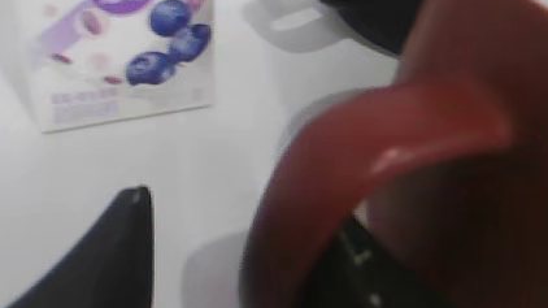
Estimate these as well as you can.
Left or right: where is the red cup at [532, 108] relative to the jaws?
Right.
Where is the red cup at [532, 108] vertically relative to where my hand is pointing, in the wrist camera image? Answer in meters.
Up by 0.035 metres.
